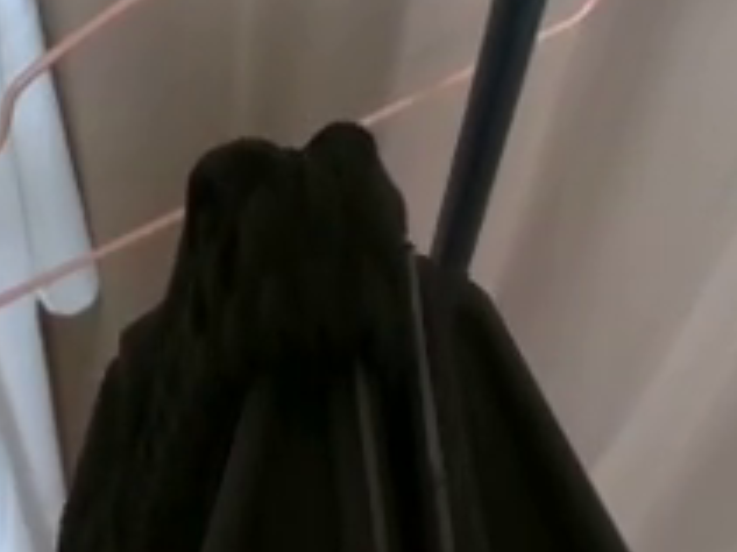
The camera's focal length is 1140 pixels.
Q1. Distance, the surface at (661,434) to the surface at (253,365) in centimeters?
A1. 90.1cm

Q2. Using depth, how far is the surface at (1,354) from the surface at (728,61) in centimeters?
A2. 51.2cm

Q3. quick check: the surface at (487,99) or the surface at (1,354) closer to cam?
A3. The surface at (487,99)

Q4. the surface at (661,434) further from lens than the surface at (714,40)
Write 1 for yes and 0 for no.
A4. 1

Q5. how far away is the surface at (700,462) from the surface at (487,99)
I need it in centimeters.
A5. 64.5cm

